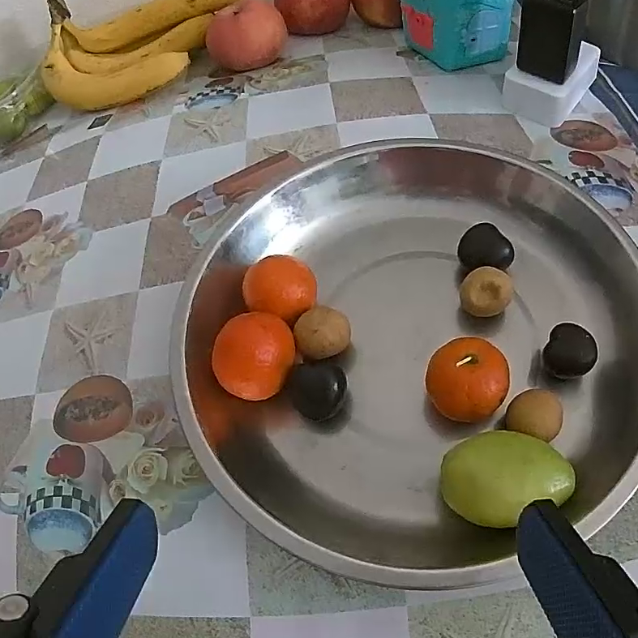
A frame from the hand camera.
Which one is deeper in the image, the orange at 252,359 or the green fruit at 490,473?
The orange is more distant.

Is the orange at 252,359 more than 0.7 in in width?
Yes

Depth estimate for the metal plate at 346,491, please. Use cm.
About 21.5 cm.

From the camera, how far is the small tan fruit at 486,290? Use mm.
About 230 mm from the camera.

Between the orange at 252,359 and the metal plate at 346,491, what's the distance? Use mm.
Straight line: 71 mm.

